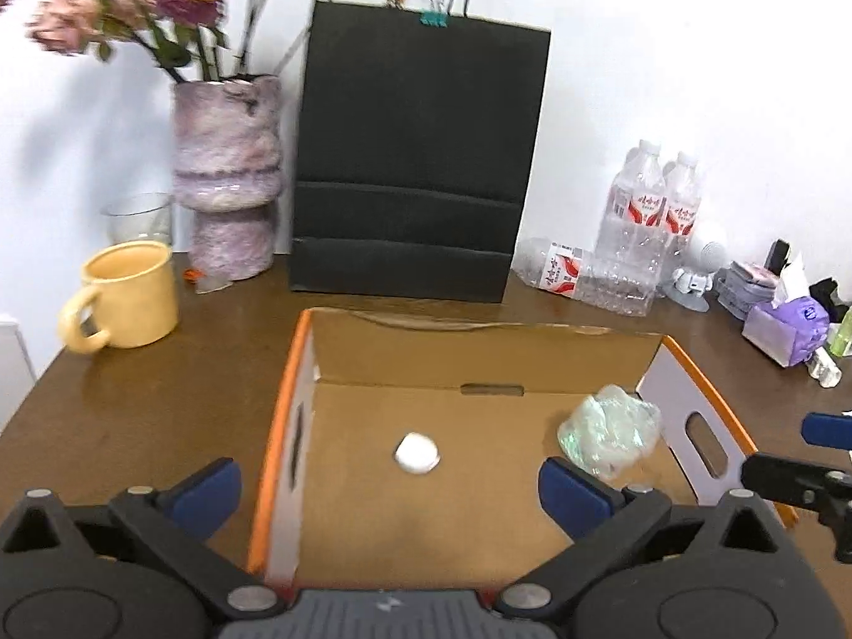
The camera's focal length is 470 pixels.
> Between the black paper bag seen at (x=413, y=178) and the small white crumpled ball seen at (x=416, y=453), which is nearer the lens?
the small white crumpled ball
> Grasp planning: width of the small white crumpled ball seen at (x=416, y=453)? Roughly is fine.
0.03 metres
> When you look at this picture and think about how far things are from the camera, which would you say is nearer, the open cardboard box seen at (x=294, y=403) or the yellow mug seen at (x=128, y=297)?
the open cardboard box
